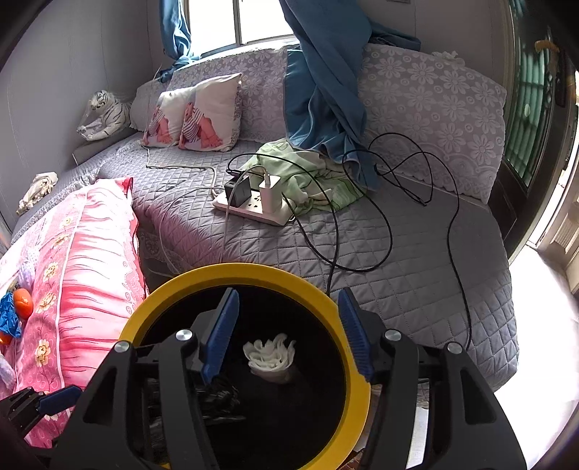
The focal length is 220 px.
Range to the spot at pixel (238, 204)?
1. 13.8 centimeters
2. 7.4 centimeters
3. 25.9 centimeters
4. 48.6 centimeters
4. 48.6 centimeters
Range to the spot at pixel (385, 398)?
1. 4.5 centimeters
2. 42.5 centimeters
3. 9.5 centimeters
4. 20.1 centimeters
1. 4.5 centimeters
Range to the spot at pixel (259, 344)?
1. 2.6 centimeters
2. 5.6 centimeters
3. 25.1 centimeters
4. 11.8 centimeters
3. 25.1 centimeters
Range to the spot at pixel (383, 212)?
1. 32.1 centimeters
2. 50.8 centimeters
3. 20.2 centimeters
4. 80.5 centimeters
2. 50.8 centimeters
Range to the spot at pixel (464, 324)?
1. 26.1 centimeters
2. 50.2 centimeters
1. 26.1 centimeters
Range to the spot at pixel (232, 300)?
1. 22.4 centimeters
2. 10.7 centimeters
2. 10.7 centimeters
